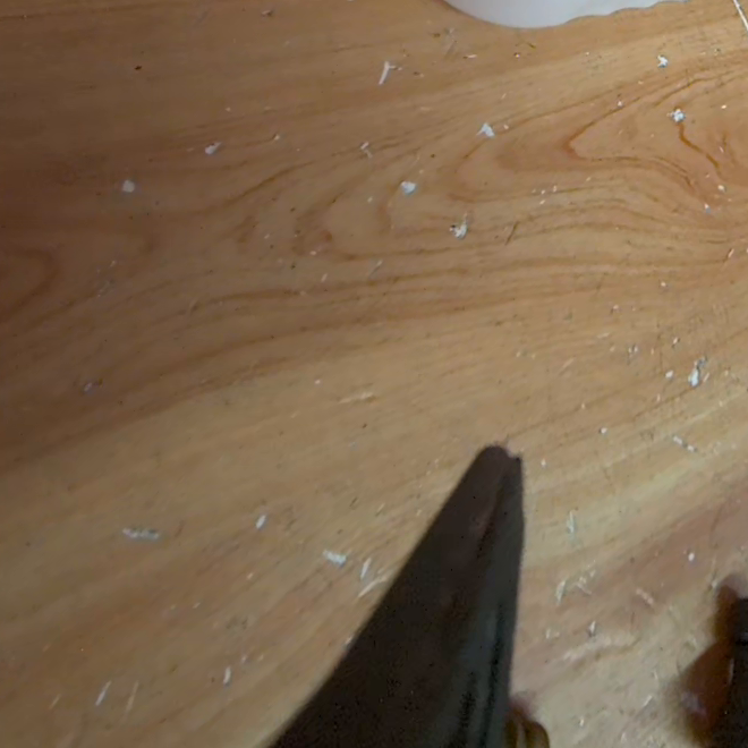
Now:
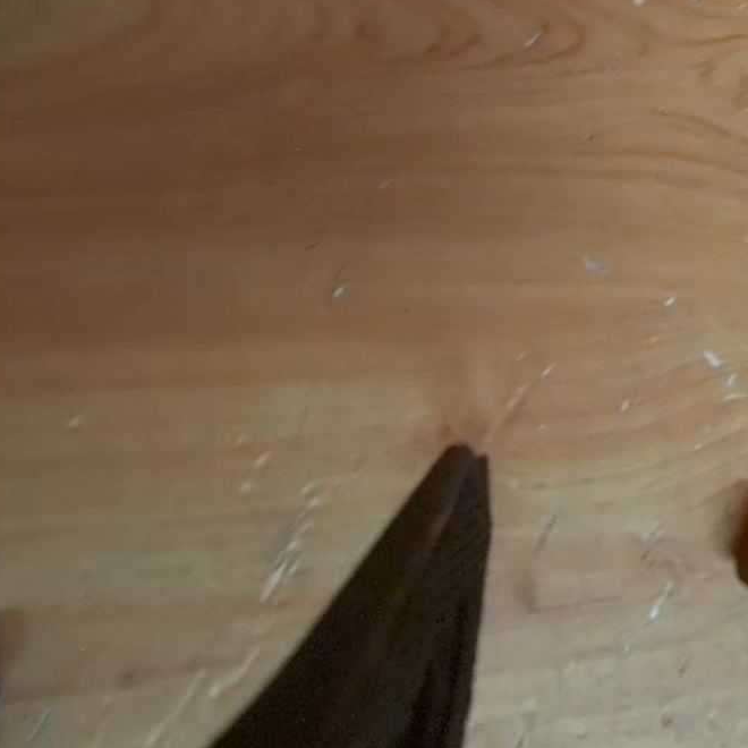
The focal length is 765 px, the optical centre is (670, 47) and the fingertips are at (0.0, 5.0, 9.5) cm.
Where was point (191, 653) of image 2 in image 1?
out of view
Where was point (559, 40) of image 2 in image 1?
[18, 285]
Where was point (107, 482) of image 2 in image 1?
out of view
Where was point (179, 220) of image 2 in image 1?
out of view
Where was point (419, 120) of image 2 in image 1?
out of view
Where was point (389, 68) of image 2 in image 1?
out of view
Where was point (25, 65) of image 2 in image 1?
out of view
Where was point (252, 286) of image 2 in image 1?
out of view
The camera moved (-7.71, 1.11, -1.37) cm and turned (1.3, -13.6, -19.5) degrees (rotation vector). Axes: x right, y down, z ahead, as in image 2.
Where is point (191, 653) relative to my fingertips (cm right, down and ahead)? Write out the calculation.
Match in image 1: out of view, so can't triangulate
Estimated depth ≈ 14.9 cm
Right of the camera ≈ -9.4 cm
Down from the camera ≈ 11.1 cm
Offset = (right, down, depth) - fingertips = (-9.4, 11.1, 14.9) - (0.0, 5.0, 9.5) = (-9.4, 6.1, 5.4) cm
Would closing now pinch that exact spot? no
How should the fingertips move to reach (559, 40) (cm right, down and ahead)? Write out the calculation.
Match in image 1: (18, 285)
Lens distortion: small
With the camera's turn undone = (18, 285) rotated by (-1.3, 13.6, 19.5) degrees = (243, 96)
Shift in x = 243 - 559 = -316 px
Pixels from centre = 243 - 670 = -427 px
Depth = (focal length × move right - pixels from centre × move ahead) / shift = (765 × (-7.71) - (-427) × (-1.37)) / (-316) = (-5898.15 - 584.99) / (-316) = -6483.14 / (-316) = 20.5 cm
Right of the camera = (x - centre x) × depth / focal length = (559 - 670) × 20.5 / 765 = -3.0 cm
Down from the camera = (y - centre y) × depth / focal length = (40 - 47) × 20.5 / 765 = -0.2 cm
Offset = (right, down, depth) - fingertips = (-3.0, -0.2, 20.5) - (0.0, 5.0, 9.5) = (-3.0, -5.2, 11.0) cm
Would closing now pinch that exact spot? no
